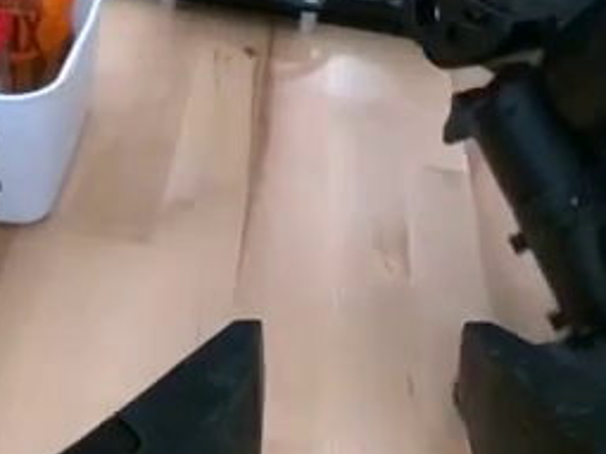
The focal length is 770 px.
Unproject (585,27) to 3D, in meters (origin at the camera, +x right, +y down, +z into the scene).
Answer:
(0.112, -0.079, 0.305)

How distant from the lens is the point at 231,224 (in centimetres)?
42.2

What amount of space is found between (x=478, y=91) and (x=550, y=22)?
0.174ft

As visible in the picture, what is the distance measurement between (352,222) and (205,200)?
8.4cm

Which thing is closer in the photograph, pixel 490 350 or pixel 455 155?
pixel 490 350

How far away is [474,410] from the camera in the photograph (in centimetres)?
9.8

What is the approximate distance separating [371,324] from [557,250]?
0.325ft

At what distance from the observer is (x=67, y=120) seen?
0.39m

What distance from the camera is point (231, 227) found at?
1.379ft

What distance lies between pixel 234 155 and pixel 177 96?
67mm

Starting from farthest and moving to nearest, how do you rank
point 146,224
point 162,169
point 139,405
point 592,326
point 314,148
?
point 314,148, point 162,169, point 146,224, point 592,326, point 139,405

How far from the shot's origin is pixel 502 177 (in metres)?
0.36

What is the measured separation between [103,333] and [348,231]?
14.9 cm

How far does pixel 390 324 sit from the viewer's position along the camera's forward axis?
1.279 feet

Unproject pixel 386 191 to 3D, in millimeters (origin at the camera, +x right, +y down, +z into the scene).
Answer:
(50, -21, 467)

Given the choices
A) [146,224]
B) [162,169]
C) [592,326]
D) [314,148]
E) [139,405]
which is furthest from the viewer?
[314,148]

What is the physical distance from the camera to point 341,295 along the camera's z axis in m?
0.40

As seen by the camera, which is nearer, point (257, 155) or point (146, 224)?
point (146, 224)

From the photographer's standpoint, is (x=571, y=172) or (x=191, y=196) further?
(x=191, y=196)

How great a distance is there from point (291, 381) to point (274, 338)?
0.081ft

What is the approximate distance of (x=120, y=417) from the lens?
0.249ft

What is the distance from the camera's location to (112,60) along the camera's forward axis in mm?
517

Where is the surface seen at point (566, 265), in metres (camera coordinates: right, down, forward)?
(0.115, 0.017, 0.336)
